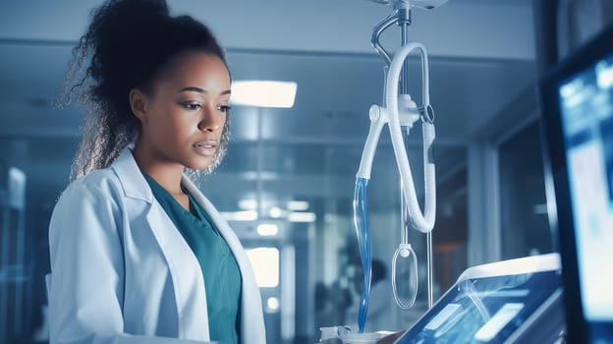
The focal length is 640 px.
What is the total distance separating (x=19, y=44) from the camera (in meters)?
3.10

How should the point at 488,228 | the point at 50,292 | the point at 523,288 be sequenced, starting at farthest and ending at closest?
the point at 488,228, the point at 50,292, the point at 523,288

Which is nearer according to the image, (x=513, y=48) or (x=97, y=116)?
(x=97, y=116)

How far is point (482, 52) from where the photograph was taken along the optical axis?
126 inches

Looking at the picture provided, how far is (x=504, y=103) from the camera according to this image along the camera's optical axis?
4.17m

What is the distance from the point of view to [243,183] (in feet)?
17.4

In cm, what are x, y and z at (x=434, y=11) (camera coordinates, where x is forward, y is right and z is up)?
(317, 64, 80)

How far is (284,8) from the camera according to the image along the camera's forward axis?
3.03m

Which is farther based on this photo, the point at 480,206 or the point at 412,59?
the point at 480,206

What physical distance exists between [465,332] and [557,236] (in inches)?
14.4

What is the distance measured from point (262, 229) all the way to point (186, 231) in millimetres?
3830

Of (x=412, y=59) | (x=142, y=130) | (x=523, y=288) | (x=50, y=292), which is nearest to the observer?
(x=523, y=288)

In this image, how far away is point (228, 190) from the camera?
208 inches

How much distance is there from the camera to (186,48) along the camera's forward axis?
1.17m

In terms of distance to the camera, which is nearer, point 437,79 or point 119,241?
point 119,241

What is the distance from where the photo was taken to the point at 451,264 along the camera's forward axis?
5.25 metres

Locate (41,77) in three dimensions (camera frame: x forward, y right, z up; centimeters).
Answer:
(366, -152, 54)

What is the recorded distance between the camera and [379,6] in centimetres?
306

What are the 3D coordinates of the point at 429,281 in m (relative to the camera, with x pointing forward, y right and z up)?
(1.11, 0.21, -0.19)

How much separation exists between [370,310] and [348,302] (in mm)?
196

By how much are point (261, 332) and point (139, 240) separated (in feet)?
1.01

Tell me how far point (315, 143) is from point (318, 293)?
1243mm

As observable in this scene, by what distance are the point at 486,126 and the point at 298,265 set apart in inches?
73.1
